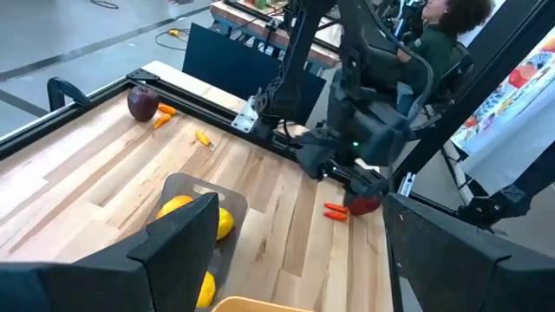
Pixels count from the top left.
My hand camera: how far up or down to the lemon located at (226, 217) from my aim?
0.203 metres down
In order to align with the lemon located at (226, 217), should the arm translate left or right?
Left
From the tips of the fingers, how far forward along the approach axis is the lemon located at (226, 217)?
0.319 metres
